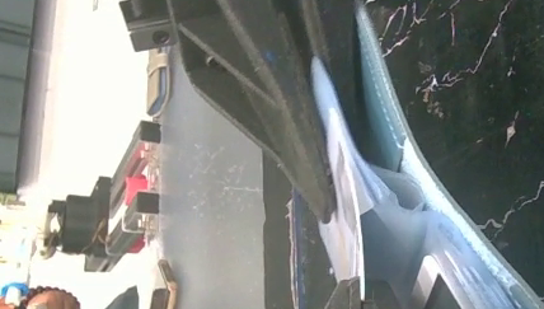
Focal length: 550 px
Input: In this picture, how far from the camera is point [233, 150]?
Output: Its depth is about 53.3 centimetres.
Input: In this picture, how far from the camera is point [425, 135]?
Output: Its depth is about 26.4 centimetres.
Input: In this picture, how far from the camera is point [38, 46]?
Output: Its depth is about 240.9 centimetres.
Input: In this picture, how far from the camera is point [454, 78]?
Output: Its depth is about 25.0 centimetres.
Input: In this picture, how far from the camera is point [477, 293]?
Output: Its depth is about 10.9 centimetres.
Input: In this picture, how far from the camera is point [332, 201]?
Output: Its depth is about 16.1 centimetres.
